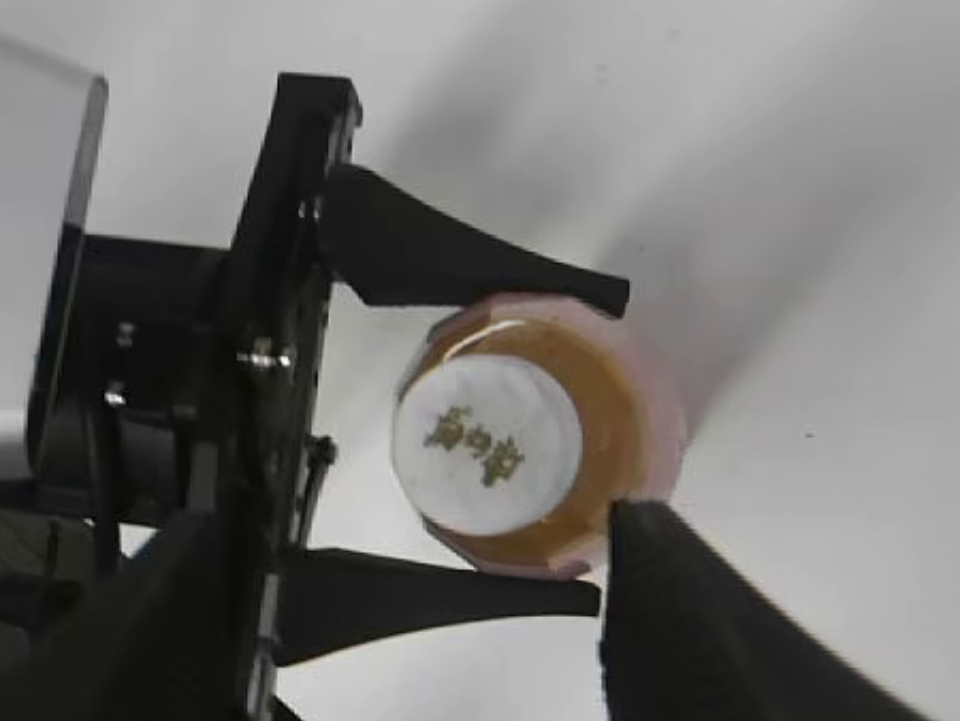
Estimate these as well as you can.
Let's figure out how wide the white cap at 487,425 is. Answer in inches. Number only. 1.2
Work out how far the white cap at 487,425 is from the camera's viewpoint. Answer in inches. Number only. 6.6
